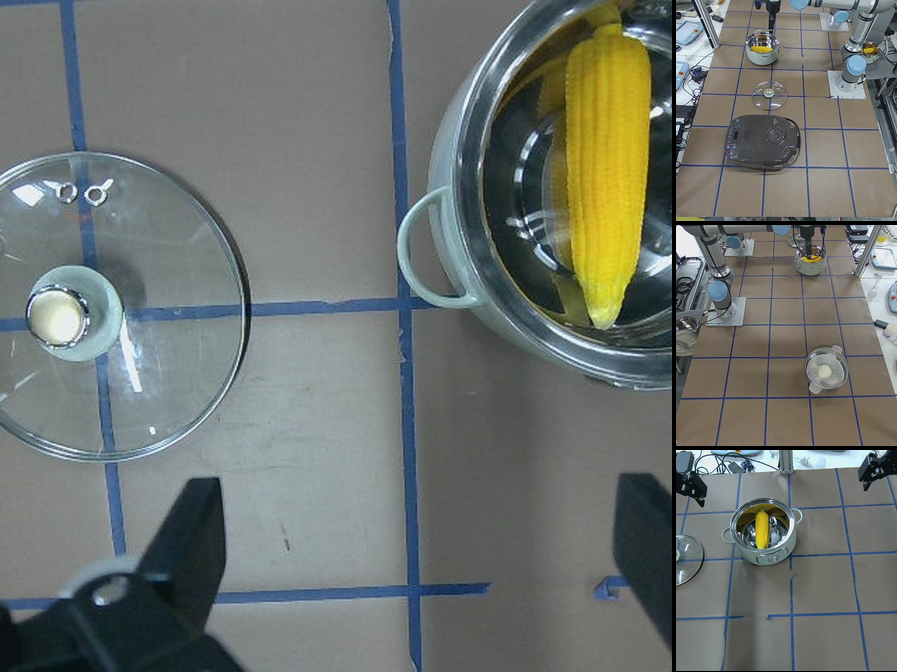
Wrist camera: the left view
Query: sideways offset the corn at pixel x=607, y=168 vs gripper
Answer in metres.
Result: It's 0.127 m right.
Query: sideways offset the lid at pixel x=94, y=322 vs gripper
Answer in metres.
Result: It's 0.210 m left.
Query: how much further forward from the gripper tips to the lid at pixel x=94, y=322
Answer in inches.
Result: 11.5 in along the approach axis.
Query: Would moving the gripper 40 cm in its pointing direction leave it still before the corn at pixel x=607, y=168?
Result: No
